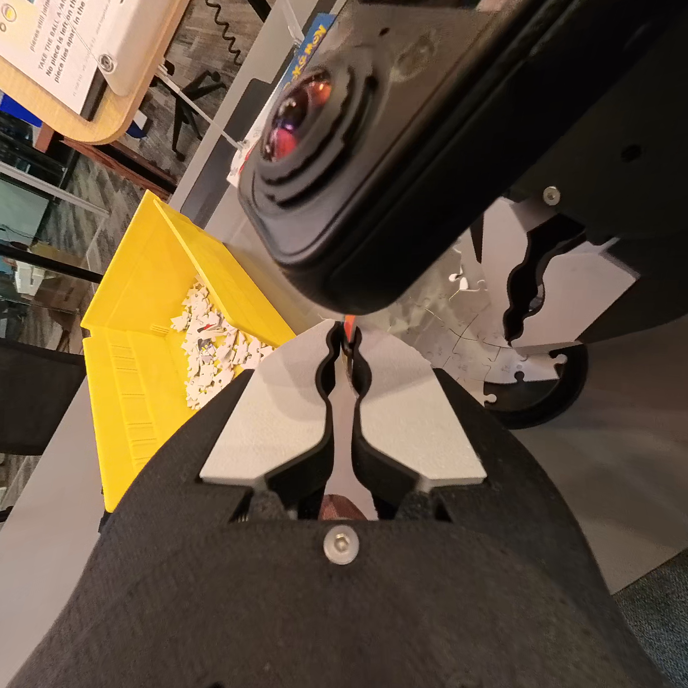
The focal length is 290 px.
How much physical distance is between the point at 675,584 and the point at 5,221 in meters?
7.220

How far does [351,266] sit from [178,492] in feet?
0.191

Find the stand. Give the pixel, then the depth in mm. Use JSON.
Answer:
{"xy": [540, 398], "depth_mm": 174}

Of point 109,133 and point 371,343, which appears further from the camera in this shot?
point 109,133

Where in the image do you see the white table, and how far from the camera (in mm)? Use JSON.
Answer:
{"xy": [595, 484], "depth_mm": 157}

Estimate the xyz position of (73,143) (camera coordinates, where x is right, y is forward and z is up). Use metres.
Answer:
(-1.783, 1.906, 1.326)

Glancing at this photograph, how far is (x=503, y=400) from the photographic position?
18.6 cm

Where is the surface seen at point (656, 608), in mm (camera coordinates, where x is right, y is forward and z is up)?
(157, 145, -133)

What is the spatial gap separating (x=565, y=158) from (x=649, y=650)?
8.97 inches

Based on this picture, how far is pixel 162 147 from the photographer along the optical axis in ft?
8.562

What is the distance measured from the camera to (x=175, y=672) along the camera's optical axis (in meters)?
0.037

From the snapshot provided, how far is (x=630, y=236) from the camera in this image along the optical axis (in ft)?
0.255

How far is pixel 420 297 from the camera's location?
0.230 m

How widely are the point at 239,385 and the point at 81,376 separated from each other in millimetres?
1153

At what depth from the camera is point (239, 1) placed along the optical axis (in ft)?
7.597

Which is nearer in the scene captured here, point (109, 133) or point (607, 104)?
point (607, 104)

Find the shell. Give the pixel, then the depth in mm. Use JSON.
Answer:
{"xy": [465, 335], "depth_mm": 205}

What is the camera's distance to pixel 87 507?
0.540m

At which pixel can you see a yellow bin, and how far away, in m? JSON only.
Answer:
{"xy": [141, 297], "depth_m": 0.415}

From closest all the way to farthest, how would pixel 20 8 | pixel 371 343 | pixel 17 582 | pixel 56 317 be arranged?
pixel 371 343 → pixel 20 8 → pixel 17 582 → pixel 56 317

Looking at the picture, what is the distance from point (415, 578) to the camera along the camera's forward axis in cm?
4.5
